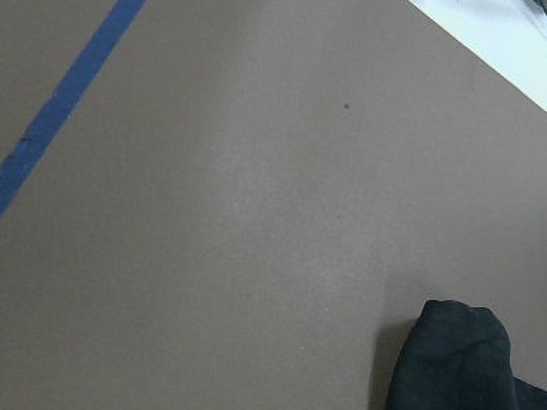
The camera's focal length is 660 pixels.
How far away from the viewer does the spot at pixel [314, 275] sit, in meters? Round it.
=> approximately 0.31 meters
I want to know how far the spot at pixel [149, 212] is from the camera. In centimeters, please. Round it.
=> approximately 28 centimeters
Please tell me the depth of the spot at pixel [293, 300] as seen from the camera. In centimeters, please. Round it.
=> approximately 30 centimeters
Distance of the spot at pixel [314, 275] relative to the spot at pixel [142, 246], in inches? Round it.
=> approximately 3 inches
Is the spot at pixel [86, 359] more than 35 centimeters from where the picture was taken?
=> no
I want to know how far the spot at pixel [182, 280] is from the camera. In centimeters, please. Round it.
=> approximately 28 centimeters
